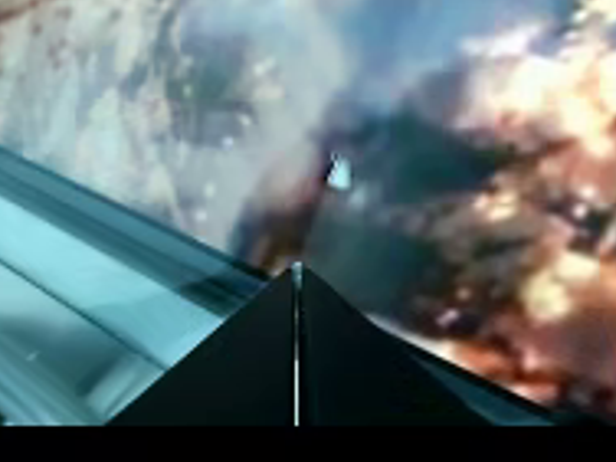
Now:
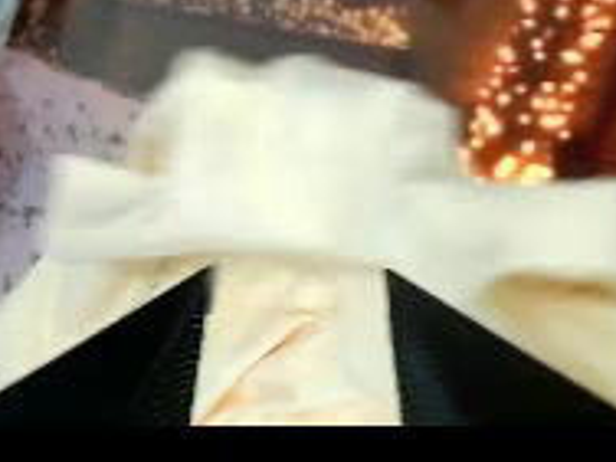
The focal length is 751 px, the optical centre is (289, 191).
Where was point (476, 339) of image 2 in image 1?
on the gripper
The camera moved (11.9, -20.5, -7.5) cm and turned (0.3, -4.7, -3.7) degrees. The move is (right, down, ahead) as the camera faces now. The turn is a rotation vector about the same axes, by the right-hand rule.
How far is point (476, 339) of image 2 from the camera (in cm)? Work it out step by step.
Same point in image 1: it moves with the camera, so can't triangulate
Depth ≈ 17.6 cm
